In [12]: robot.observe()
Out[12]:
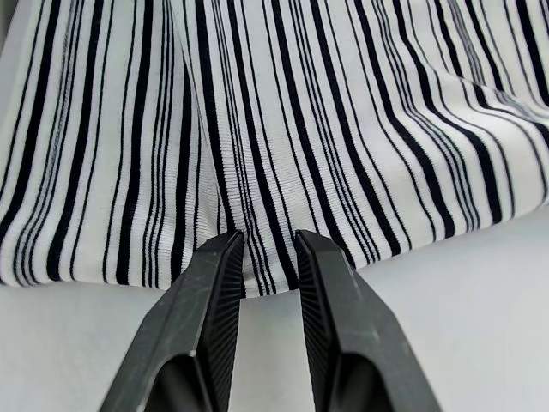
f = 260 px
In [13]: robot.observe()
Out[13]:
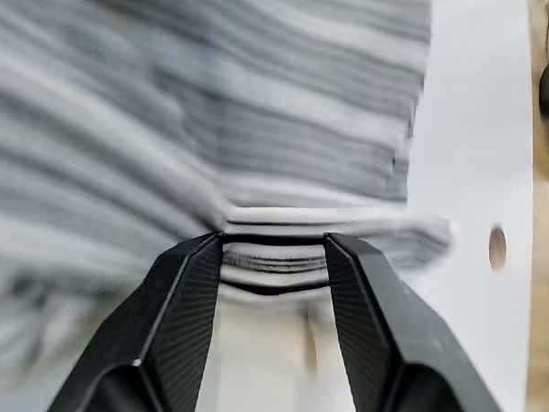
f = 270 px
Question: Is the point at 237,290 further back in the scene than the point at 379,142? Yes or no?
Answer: no

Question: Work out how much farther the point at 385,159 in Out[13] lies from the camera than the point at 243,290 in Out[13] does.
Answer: 2.0 inches

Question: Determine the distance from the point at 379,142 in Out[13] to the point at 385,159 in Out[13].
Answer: 0.4 inches

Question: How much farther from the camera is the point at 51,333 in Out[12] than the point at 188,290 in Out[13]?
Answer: 1.6 inches

